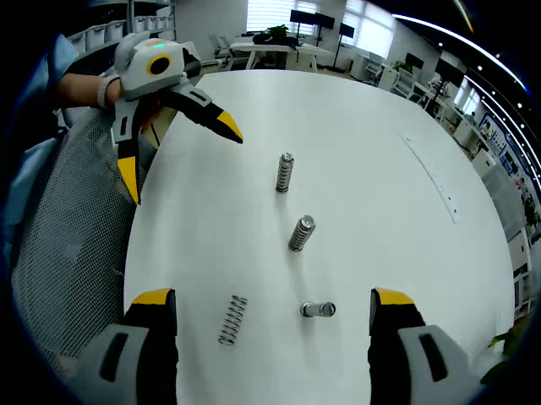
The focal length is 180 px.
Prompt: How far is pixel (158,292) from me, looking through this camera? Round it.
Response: ~9 centimeters

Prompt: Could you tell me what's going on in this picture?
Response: A few small metal parts, including a loose coil and some pins, are spread out on a white table. Someone at the left is holding a grey and black gripper with yellow tips, and another pair of yellow-tipped jaws reaches in from the bottom edge.

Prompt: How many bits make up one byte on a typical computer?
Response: Eight bits

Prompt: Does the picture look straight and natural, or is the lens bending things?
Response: The lens bends things noticeably, with a wide fisheye look and dark corners.

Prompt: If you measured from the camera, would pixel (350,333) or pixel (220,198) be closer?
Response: pixel (350,333)

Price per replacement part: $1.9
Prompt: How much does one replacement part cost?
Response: One replacement part costs $1.9.

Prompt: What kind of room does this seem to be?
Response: It looks like an office or workspace, with desks, chairs and monitors in the background.

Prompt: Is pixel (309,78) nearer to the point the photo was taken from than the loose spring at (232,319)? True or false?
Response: false

